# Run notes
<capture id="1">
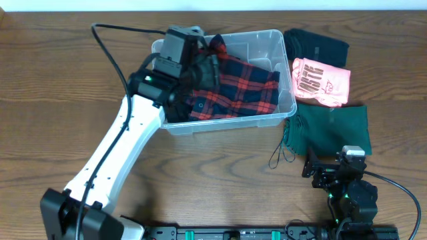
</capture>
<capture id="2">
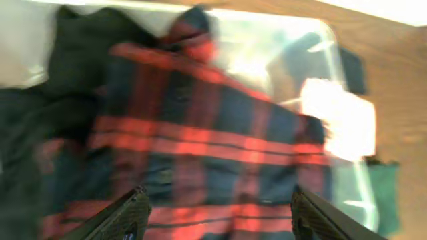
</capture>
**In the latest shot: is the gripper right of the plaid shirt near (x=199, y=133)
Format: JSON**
{"result": true}

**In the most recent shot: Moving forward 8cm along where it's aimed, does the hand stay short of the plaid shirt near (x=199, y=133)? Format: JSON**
{"result": true}

